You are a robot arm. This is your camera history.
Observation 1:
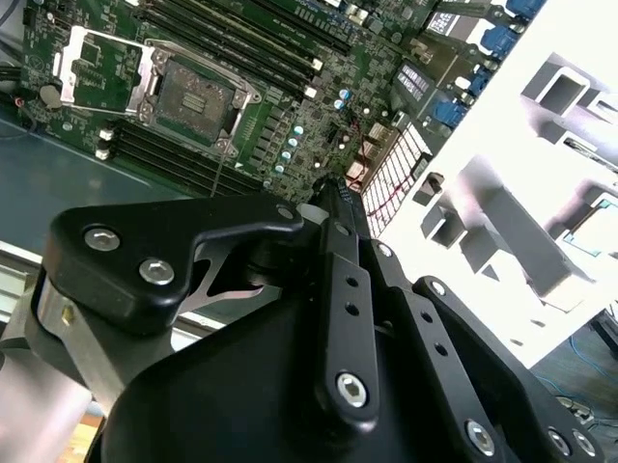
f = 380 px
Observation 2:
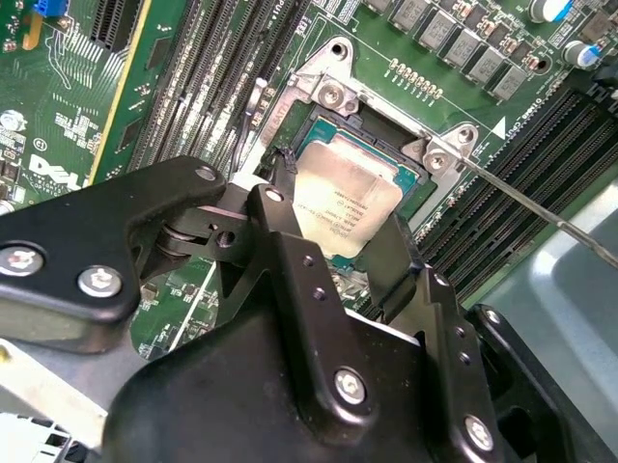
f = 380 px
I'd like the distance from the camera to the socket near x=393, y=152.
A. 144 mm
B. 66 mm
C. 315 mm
A. 144 mm
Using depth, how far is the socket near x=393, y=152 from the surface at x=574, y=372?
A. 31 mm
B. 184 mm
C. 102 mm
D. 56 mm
C. 102 mm
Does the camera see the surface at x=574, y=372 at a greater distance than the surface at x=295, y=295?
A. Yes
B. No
A. Yes
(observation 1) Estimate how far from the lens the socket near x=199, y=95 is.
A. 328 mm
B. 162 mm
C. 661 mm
A. 328 mm
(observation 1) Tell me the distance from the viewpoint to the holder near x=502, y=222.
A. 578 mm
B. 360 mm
B. 360 mm
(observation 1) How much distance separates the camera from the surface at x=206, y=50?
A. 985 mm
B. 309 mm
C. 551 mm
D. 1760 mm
B. 309 mm
